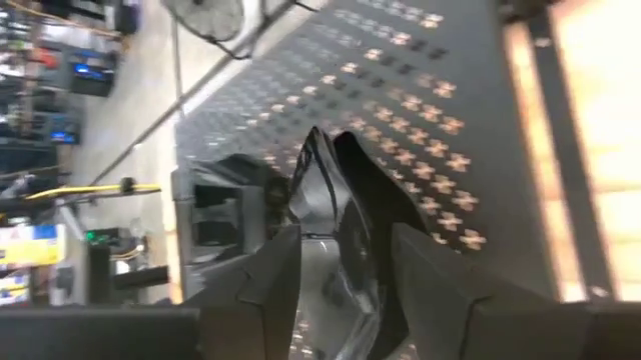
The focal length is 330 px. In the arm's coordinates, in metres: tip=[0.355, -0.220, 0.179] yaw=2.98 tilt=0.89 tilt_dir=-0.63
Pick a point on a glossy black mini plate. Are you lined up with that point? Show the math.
Glossy black mini plate: pixel (346, 214)
Where the gripper would land if it went straight down: (379, 231)
Offset right in the picture ≈ -0.014 m
Offset up in the picture ≈ 0.006 m
Picture right, in the arm's axes = (cos(yaw), sin(yaw)) = (cos(2.98), sin(2.98)) = (-0.987, 0.161)
Picture up, in the arm's axes = (-sin(yaw), cos(yaw)) = (-0.161, -0.987)
Move = offset right * picture right + offset up * picture up = -0.014 * (-0.987, 0.161) + 0.006 * (-0.161, -0.987) = (0.013, -0.008) m
New position = tip + move = (0.355, -0.220) + (0.013, -0.008) = (0.368, -0.228) m
Length of the move = sqrt(0.013^2 + (-0.008)^2) = 0.015 m
Lined up (within 0.02 m)? 0.015 < 0.02, so yes
